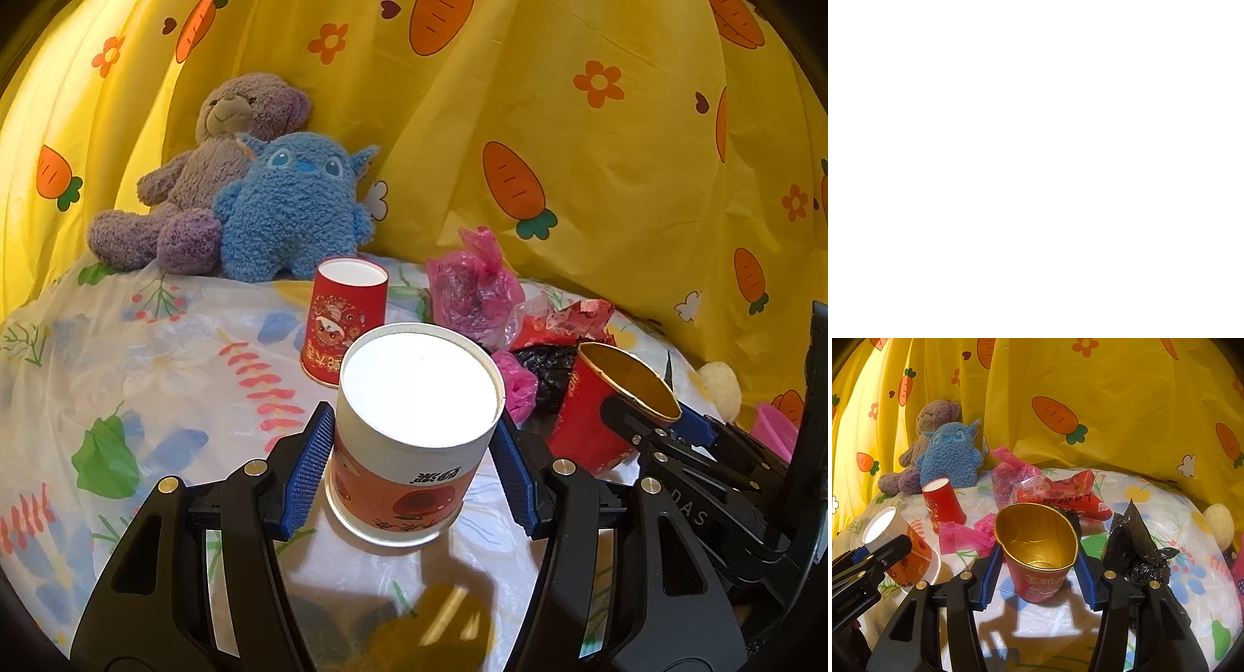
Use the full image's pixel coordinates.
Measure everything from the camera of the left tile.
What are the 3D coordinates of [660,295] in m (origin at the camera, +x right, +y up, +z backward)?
(0.397, 0.055, -0.382)

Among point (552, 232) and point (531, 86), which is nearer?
point (531, 86)

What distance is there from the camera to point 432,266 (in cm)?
32.0

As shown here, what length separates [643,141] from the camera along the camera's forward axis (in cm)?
28.4

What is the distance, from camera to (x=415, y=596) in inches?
4.62

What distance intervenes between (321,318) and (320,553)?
0.153 metres

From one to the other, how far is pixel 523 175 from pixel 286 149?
33.7 centimetres

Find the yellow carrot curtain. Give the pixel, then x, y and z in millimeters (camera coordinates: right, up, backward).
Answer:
[569,154], at (235, 257, -369)

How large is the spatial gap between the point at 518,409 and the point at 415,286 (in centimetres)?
22.4

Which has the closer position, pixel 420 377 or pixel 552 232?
pixel 420 377

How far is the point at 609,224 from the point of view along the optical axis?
1.235 feet

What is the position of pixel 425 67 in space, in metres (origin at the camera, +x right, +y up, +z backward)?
(0.021, 0.359, -0.322)

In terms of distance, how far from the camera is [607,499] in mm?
63

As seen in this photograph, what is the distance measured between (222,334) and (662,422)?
13.14 inches

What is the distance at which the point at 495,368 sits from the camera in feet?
0.345

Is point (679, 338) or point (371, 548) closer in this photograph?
point (371, 548)

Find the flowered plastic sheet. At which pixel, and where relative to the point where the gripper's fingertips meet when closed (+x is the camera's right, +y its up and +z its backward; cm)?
(157, 373), offset (-20.1, 0.0, -5.8)

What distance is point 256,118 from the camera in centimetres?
35.1

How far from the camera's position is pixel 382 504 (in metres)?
0.100
